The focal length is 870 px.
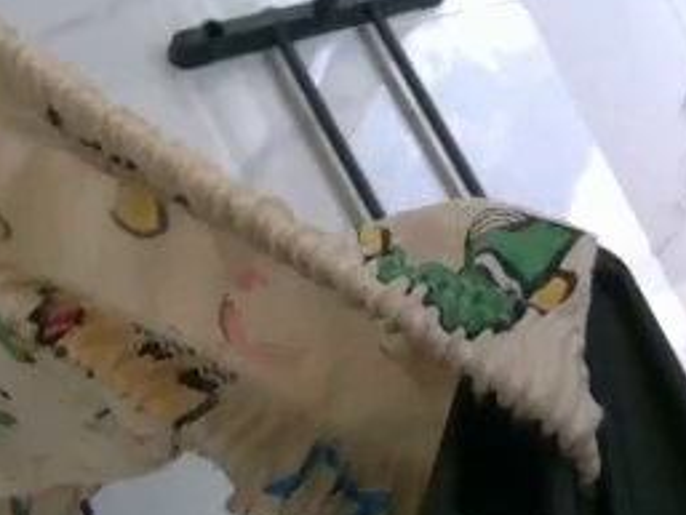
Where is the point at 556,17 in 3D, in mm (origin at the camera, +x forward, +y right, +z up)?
(1370, 346, 387)

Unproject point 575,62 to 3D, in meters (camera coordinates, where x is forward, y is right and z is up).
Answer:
(1.345, 0.371, 0.310)

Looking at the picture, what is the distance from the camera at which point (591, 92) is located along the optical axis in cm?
133.3

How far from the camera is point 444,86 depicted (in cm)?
126.6

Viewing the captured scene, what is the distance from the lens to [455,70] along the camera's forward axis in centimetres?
127.8

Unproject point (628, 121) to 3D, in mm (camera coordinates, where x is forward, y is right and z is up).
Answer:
(1330, 455, 217)

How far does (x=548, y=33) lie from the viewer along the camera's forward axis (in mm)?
1353

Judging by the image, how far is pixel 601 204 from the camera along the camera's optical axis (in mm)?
1260

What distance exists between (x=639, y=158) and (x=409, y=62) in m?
0.393

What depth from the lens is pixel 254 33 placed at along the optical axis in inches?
45.43

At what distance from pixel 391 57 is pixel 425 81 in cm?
6.0

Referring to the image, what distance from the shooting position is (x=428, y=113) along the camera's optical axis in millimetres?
1209

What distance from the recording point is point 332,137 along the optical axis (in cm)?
115.6

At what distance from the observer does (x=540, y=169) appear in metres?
1.252
